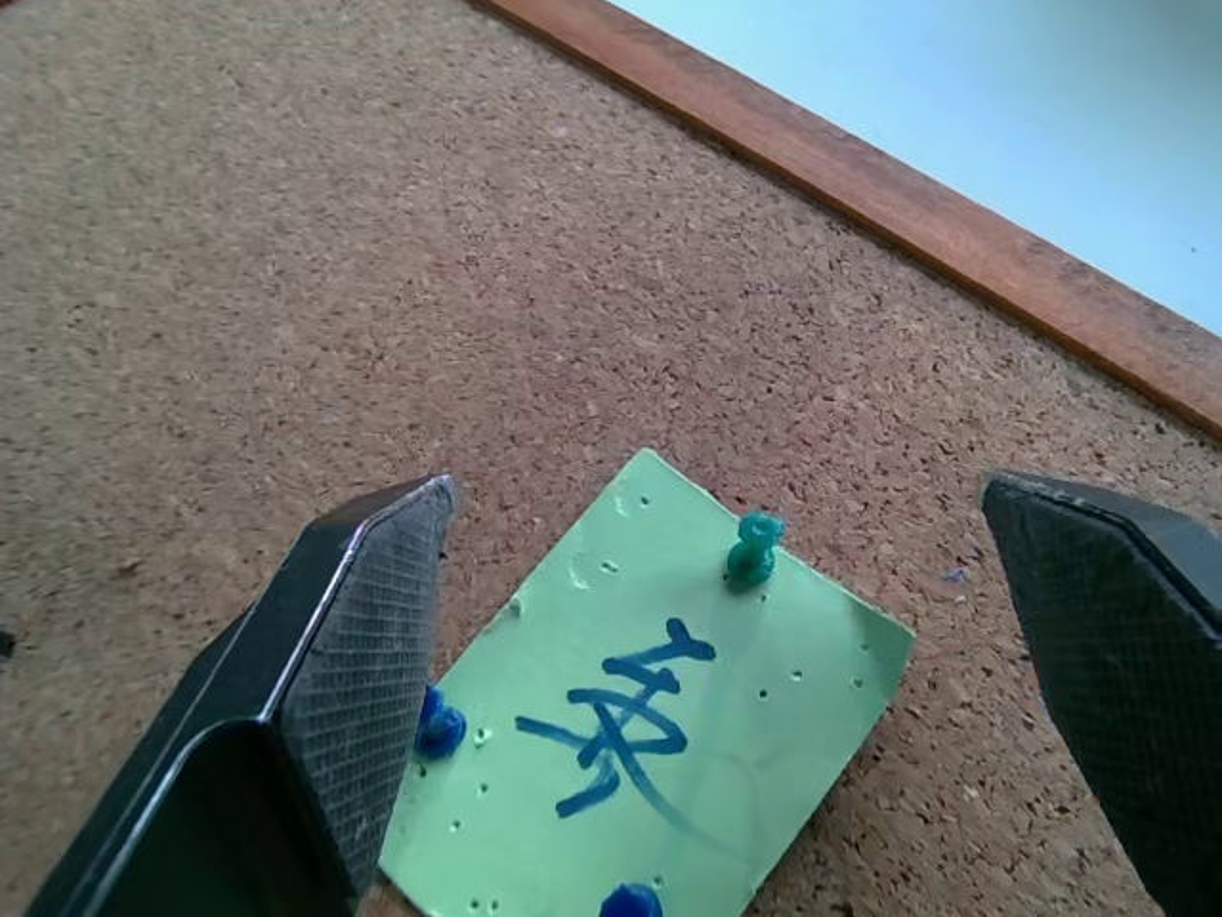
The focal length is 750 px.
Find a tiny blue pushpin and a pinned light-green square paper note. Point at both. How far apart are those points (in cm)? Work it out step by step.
Tiny blue pushpin: at (753, 558), depth ≈ 11.6 cm
Pinned light-green square paper note: at (770, 717), depth ≈ 10.8 cm
Difference in the image plane ≈ 2.2 cm
Depth difference = 11.6 - 10.8 = 0.8 cm
Total distance = sqrt(difference in the image plane^2 + depth difference^2) = sqrt(2.2^2 + 0.8^2) = 2.3 cm
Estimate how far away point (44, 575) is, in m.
0.12
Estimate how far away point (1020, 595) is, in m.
0.09
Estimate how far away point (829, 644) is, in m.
0.11
